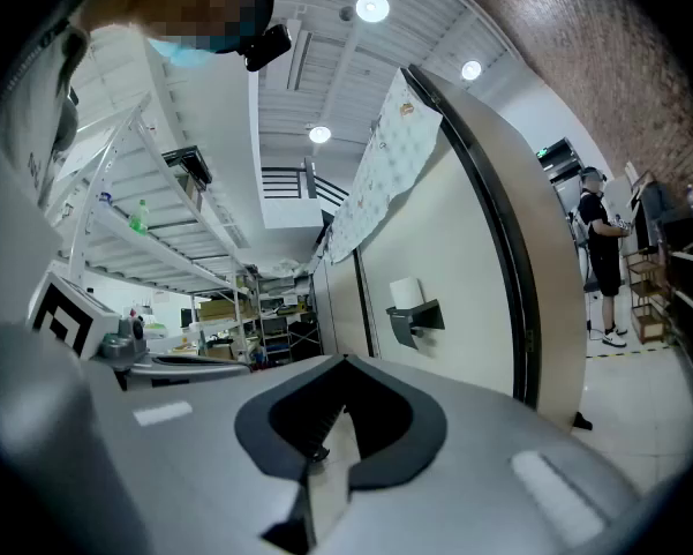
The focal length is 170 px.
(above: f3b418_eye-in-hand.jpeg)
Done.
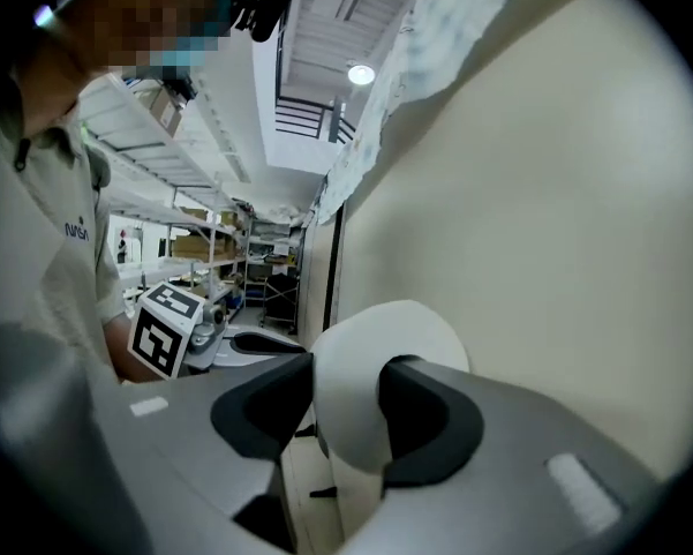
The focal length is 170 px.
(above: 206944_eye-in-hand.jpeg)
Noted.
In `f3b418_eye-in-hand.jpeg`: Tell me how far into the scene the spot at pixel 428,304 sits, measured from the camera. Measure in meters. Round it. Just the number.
0.5

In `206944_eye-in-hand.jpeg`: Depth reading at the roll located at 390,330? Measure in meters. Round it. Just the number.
0.1

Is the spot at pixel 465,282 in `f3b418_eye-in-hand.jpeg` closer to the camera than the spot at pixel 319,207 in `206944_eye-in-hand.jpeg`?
yes

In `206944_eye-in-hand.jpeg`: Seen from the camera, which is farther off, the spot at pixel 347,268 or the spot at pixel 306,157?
spot at pixel 306,157

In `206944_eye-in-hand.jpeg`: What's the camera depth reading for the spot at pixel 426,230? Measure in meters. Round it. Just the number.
0.2

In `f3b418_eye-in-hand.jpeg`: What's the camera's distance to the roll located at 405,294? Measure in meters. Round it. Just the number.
0.5

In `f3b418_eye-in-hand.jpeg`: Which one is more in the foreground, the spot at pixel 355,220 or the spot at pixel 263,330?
spot at pixel 355,220

